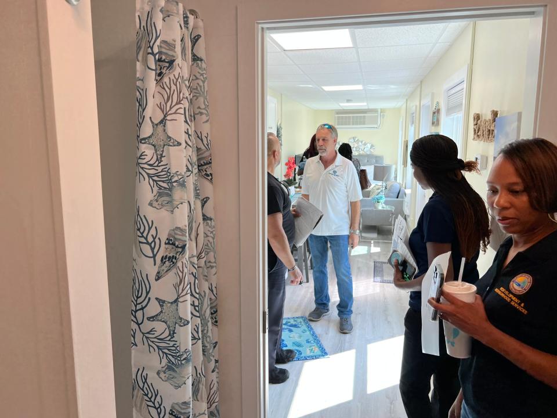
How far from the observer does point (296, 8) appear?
4.02ft

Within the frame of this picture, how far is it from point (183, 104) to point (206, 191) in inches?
12.3

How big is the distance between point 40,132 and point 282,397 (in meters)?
2.39

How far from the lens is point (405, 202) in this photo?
7465 mm

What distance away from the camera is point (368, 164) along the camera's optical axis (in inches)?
488

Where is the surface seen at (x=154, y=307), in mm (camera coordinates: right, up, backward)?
(-339, -271, -1097)

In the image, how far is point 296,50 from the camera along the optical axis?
4.08 m

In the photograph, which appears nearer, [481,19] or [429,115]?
[481,19]

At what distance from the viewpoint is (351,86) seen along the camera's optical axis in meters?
6.83

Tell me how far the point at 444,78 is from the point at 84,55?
4482mm

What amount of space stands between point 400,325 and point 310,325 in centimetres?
76

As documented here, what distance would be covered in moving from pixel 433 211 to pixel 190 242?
88cm

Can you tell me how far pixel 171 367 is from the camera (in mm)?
1110

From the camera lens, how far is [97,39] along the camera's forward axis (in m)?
1.31

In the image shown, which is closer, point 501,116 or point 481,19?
point 481,19

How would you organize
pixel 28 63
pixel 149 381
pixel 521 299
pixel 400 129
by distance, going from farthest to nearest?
1. pixel 400 129
2. pixel 149 381
3. pixel 521 299
4. pixel 28 63

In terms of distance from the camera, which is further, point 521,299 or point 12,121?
point 521,299

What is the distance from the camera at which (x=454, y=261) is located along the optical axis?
1.50m

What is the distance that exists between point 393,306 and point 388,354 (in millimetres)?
899

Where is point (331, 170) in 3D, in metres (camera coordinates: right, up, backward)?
(0.44, 0.33, -3.38)

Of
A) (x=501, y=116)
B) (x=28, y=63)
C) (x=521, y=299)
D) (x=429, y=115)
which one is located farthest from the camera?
(x=429, y=115)

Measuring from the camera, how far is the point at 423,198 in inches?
199

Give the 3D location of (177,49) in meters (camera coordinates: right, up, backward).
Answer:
(-0.27, 0.43, -1.08)
